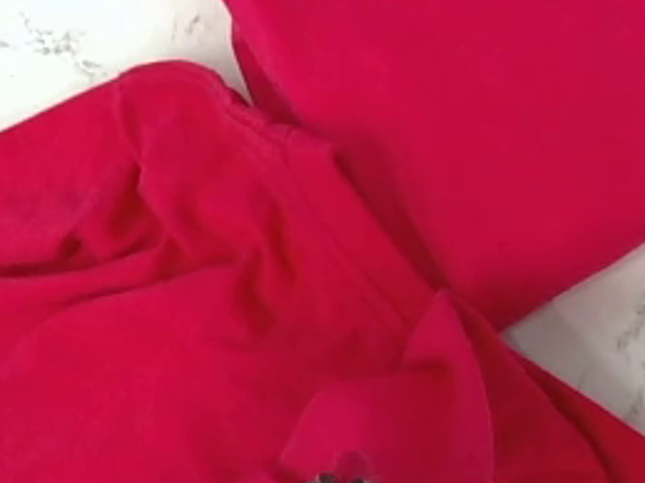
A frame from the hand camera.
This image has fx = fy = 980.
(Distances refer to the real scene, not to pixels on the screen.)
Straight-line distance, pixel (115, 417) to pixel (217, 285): 64mm.
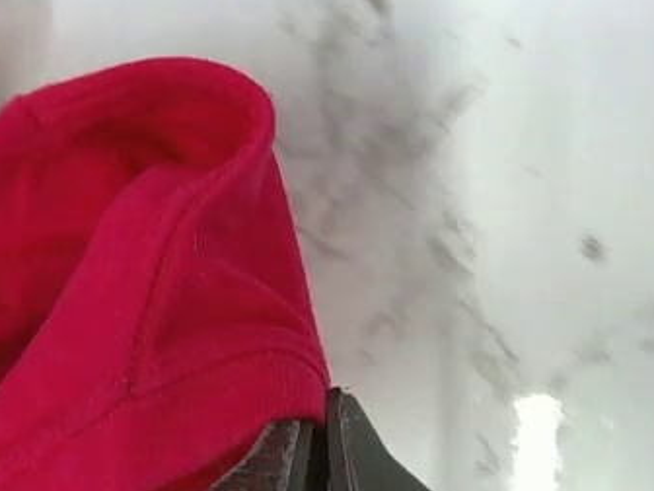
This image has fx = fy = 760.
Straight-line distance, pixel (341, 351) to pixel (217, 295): 58mm.
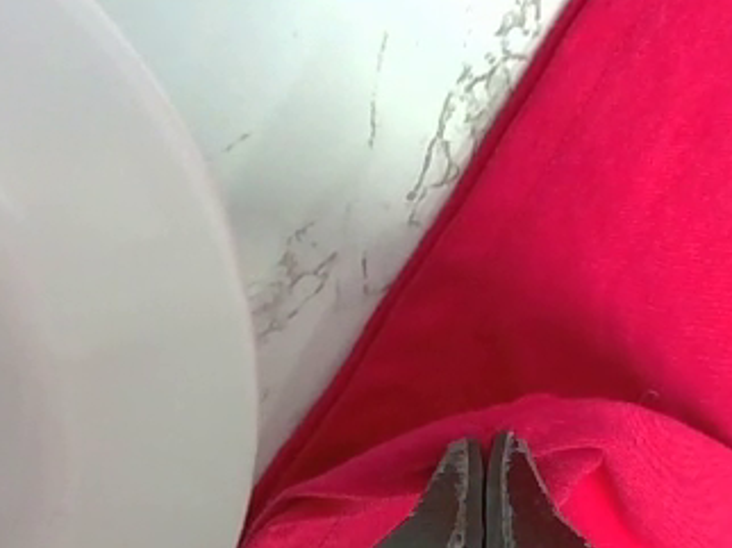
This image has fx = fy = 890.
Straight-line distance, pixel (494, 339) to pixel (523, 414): 18mm.
